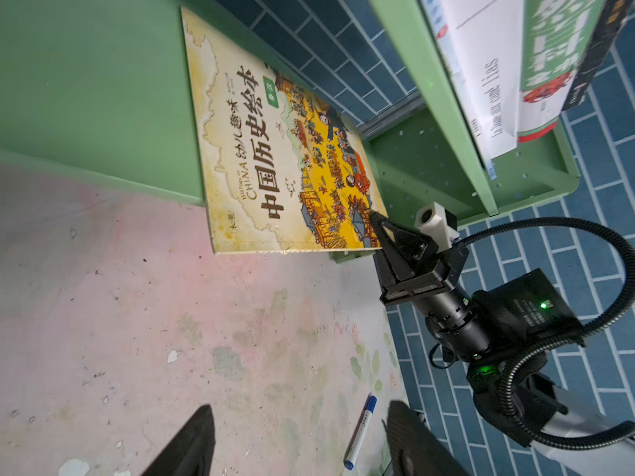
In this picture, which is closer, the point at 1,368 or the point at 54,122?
the point at 54,122

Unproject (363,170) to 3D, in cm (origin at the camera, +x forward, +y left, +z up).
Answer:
(33.7, -5.5, 7.4)

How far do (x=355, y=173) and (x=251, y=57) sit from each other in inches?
5.95

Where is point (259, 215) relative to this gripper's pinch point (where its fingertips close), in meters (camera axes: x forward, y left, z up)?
(0.093, 0.034, 0.072)

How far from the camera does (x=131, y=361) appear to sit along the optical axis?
22.4 centimetres

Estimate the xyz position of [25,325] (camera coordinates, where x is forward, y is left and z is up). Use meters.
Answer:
(0.180, 0.217, -0.060)

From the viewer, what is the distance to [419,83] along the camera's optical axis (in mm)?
131

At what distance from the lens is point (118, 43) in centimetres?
15.6

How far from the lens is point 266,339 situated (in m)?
0.352

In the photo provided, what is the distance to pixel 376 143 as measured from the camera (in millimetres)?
512

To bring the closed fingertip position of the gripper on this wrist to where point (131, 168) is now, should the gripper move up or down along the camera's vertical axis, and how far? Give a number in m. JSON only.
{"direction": "up", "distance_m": 0.092}

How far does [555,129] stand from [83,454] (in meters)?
0.583

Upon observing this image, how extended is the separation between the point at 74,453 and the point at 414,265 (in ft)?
1.087

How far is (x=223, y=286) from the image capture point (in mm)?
324

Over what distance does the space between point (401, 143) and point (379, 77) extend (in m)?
0.226

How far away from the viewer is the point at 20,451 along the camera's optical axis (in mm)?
158

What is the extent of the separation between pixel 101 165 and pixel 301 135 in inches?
6.65

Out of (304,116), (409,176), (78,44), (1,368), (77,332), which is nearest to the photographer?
(78,44)

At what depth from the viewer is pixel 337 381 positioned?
0.449 metres

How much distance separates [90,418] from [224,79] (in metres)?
0.267

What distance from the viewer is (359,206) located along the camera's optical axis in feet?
0.994

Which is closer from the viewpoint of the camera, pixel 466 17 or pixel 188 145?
pixel 466 17

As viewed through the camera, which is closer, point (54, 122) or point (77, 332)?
point (54, 122)

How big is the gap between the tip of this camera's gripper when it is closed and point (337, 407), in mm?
400

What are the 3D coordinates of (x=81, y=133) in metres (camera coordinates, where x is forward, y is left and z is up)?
(0.128, 0.116, 0.048)

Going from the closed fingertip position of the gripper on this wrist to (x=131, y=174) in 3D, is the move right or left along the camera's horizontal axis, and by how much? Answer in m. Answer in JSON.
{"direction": "left", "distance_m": 0.092}

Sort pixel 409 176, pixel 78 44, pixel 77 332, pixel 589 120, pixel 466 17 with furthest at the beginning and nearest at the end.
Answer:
pixel 589 120 → pixel 409 176 → pixel 77 332 → pixel 78 44 → pixel 466 17
